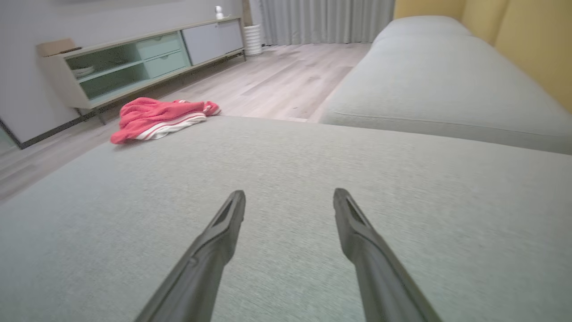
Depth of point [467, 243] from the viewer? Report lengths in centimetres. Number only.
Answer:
19.0
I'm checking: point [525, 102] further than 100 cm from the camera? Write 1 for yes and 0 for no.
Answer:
0
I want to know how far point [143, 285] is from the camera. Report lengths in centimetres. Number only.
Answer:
20.6
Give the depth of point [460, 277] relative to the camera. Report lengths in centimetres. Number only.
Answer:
17.0
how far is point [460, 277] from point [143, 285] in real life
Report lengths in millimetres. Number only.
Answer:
278
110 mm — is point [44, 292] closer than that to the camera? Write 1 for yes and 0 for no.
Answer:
0
